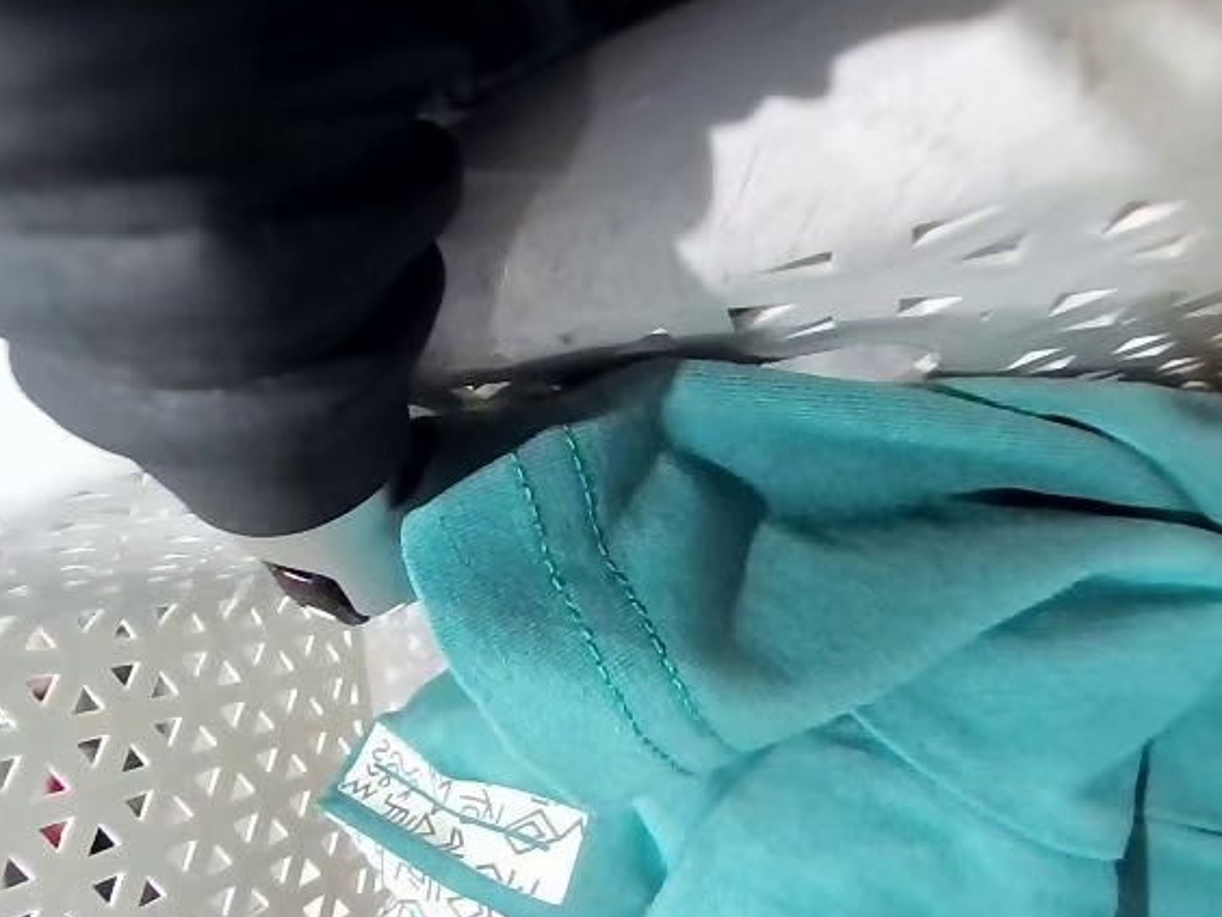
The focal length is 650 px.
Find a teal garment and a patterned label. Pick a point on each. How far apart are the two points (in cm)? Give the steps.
Teal garment: at (945, 651), depth ≈ 8.3 cm
Patterned label: at (521, 840), depth ≈ 14.1 cm
Gap in the image plane ≈ 8.5 cm
Depth gap = 14.1 − 8.3 = 5.8 cm
Straight-line distance = √(gap in the image plane² + depth gap²) = √(8.5² + 5.8²) = 10.3 cm
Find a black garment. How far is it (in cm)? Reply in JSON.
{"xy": [189, 185], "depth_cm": 4.0}
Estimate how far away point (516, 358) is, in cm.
8.4
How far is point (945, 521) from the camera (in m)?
0.087
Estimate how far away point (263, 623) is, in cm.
24.1
